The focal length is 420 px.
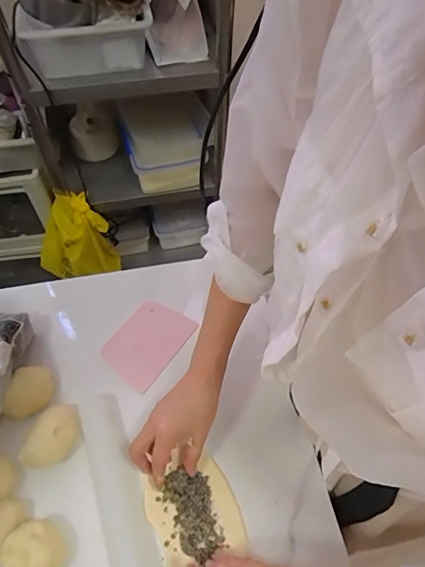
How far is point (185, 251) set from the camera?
1.573 metres

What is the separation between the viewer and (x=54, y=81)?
93.4 cm

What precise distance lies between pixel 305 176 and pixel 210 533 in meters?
0.408

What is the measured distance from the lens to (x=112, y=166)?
1.380 metres

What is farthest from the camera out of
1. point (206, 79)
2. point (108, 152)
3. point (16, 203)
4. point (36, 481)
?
point (108, 152)

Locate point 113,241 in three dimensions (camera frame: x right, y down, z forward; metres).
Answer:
(-0.328, -0.141, 1.404)

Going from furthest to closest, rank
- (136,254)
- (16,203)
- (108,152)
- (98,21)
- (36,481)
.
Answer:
(136,254)
(108,152)
(16,203)
(98,21)
(36,481)

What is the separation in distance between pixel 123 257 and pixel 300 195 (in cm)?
129.2

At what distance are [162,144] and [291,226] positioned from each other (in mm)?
953

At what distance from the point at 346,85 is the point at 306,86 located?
0.065 m

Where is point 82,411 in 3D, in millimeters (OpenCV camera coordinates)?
(-165, 162, 536)

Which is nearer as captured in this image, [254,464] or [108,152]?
[254,464]

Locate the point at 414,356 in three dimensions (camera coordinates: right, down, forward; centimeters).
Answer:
(10.5, 3.8, 21.8)

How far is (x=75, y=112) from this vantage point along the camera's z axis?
125.1 cm

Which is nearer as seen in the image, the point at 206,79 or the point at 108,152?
the point at 206,79

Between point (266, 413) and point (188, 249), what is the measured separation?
42.32 inches

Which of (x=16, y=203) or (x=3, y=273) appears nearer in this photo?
(x=16, y=203)

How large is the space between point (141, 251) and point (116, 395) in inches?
40.95

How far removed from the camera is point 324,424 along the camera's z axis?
13.17 inches

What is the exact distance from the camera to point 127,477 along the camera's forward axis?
505 mm

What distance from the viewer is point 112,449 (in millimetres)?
519

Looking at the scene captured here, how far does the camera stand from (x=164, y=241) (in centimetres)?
156.6

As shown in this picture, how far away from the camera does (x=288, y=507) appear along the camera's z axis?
49.4 centimetres
